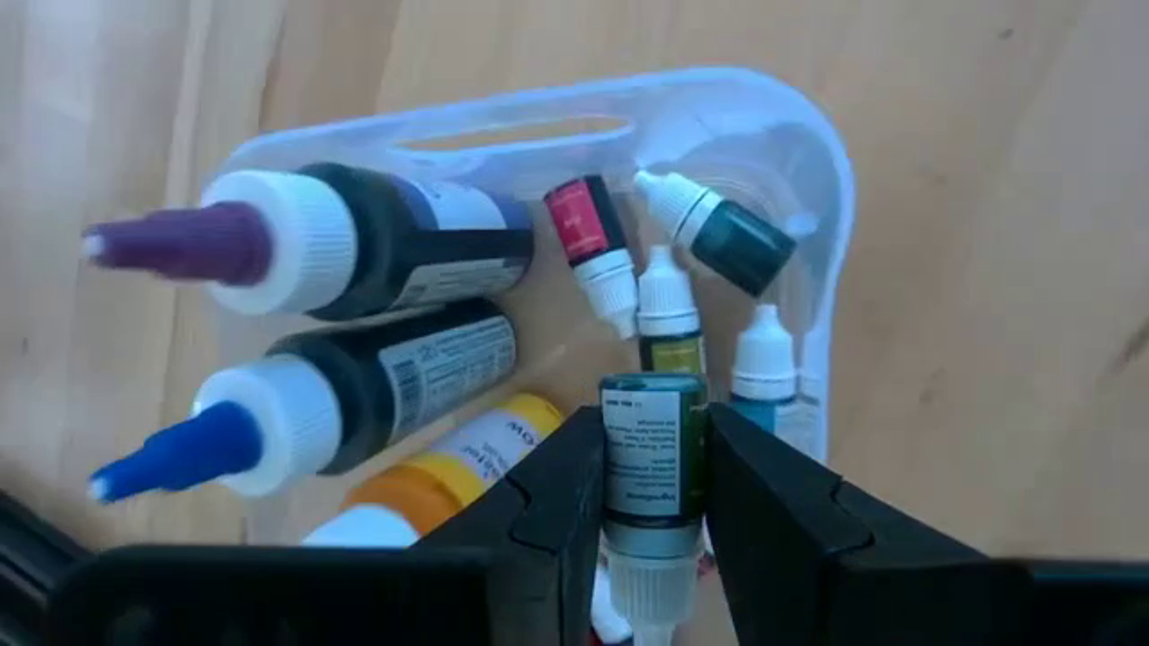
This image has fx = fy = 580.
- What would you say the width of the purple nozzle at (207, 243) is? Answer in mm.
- 11 mm
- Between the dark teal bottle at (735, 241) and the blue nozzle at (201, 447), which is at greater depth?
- the dark teal bottle
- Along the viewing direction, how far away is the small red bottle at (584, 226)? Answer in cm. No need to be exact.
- 17 cm
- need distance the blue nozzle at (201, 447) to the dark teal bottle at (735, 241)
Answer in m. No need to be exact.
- 0.13 m
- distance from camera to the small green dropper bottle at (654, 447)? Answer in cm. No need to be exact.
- 9 cm
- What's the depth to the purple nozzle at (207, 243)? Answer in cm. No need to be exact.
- 10 cm
